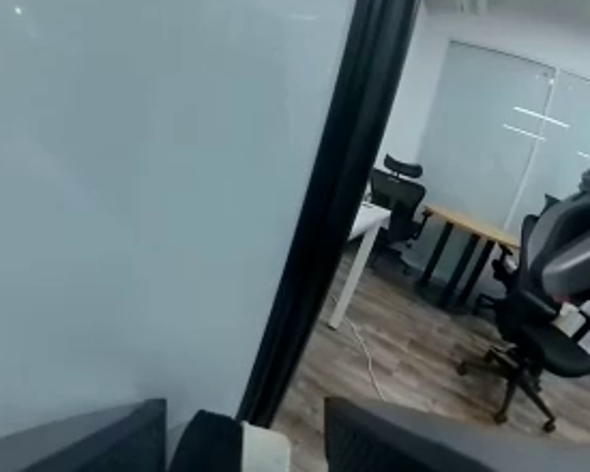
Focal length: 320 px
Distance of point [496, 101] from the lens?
Estimated at 293.7 cm.
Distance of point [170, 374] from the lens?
Estimated at 10.1 cm.
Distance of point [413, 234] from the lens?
Estimated at 310.1 cm.
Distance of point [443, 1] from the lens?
Estimated at 290.7 cm.
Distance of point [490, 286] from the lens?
Estimated at 302.6 cm.
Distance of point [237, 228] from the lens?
Estimated at 10.2 cm.
